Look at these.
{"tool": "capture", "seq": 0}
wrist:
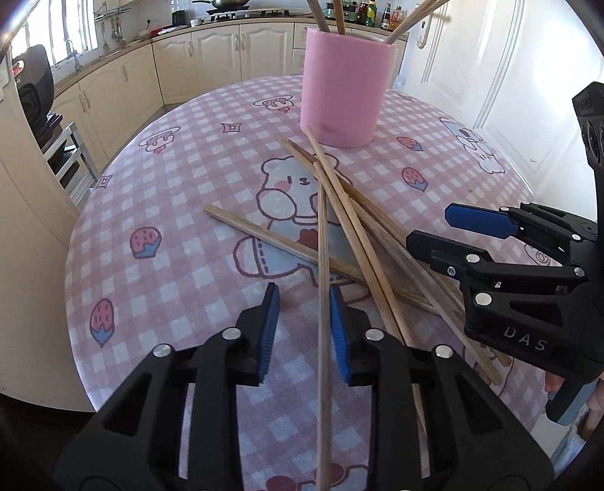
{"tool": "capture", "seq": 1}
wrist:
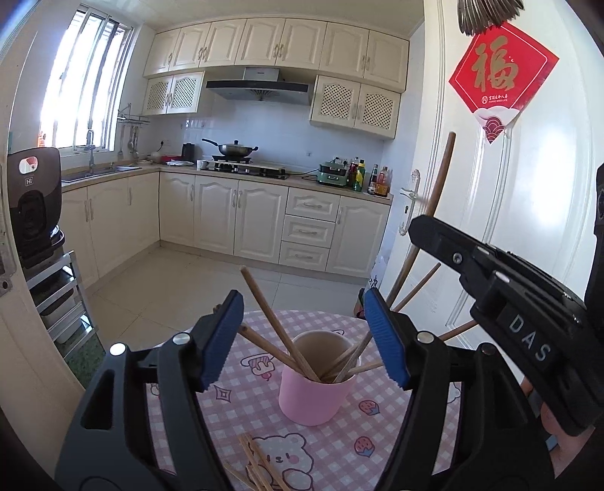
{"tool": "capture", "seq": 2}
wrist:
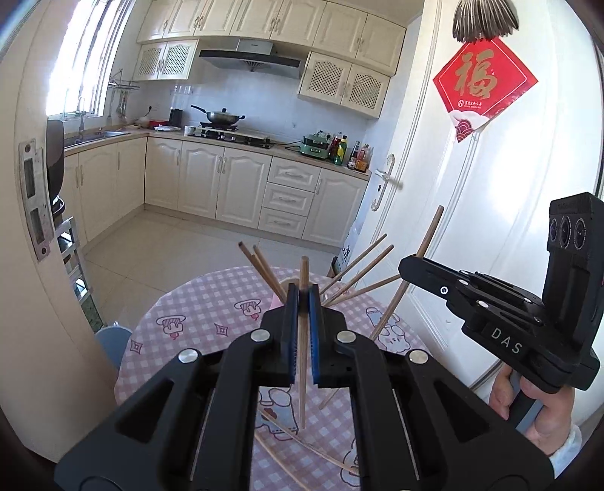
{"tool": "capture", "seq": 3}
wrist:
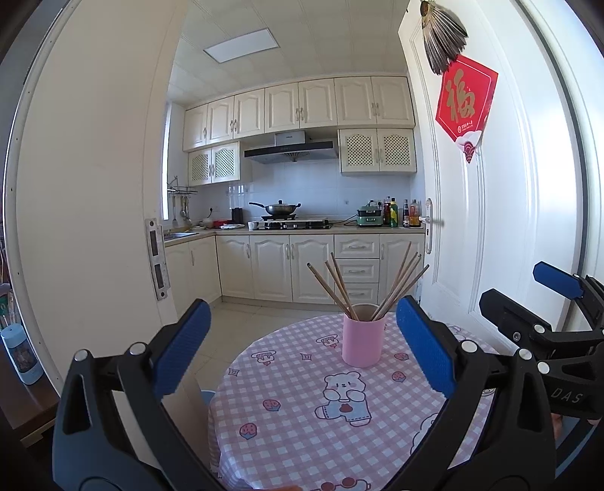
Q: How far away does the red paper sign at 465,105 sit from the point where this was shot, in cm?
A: 53.3
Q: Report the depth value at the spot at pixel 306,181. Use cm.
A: 255.2
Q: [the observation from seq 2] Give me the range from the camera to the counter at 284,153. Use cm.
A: 184.2
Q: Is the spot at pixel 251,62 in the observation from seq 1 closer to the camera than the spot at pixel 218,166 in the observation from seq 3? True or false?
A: true
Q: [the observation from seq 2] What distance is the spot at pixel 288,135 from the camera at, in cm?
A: 219.2
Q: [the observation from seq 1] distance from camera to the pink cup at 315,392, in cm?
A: 18.6
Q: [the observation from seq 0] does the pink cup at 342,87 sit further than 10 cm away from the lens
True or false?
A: true
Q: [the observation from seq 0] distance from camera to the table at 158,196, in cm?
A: 16.3
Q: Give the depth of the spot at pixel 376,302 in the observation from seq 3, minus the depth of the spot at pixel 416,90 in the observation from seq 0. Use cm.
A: 135.8
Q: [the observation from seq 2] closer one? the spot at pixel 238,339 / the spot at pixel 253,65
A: spot at pixel 238,339
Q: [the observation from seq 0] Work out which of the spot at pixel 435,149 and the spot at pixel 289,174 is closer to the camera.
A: spot at pixel 289,174
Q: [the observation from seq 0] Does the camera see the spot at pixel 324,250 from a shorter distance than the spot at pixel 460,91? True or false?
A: true
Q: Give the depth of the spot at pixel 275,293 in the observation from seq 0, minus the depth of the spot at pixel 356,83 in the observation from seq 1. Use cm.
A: -156.4
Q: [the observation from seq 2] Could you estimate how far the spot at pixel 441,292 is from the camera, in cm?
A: 12.9
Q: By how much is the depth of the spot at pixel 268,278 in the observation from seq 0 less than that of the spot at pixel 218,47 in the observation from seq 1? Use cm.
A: 138.1
